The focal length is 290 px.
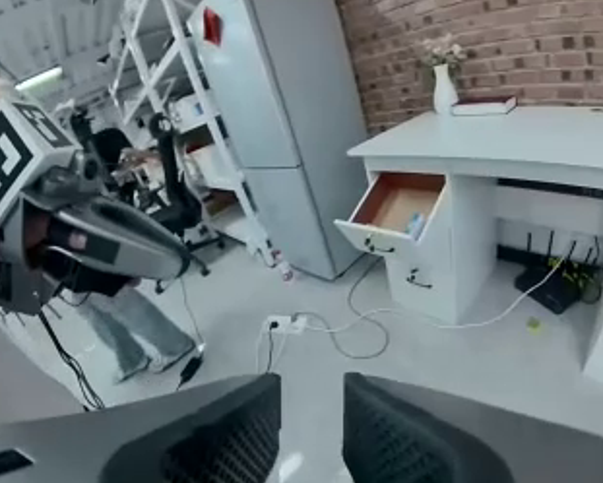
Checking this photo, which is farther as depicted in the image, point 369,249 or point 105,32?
point 105,32

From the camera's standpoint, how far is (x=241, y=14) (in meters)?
1.03

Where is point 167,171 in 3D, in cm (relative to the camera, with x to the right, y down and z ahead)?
(-101.9, -52.3, 206.7)

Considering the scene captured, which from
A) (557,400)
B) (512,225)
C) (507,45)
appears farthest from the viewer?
(512,225)

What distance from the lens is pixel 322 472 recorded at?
0.87m

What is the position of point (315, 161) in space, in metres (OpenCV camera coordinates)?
(0.069, -0.405, 1.445)

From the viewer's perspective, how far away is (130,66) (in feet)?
9.26

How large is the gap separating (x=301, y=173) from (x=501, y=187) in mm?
945

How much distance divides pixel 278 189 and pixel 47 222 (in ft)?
4.71

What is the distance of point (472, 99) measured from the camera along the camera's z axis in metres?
1.10

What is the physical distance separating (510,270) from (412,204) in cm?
77.5

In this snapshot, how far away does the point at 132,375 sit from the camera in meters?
1.55

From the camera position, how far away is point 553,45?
0.78 meters

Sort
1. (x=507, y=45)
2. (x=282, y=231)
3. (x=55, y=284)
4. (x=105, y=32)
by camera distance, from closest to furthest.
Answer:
(x=55, y=284), (x=507, y=45), (x=282, y=231), (x=105, y=32)

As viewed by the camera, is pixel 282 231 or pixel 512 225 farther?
pixel 282 231

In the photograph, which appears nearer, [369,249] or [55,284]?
[55,284]

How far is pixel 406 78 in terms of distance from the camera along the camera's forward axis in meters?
1.35

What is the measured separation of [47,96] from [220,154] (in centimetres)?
453.4

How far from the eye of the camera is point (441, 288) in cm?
115.5

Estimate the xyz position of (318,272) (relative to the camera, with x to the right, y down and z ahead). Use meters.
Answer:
(0.107, 0.192, 1.781)

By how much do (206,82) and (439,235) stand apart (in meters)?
1.53

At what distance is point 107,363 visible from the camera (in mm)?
1697

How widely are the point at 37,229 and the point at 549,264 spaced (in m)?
1.76
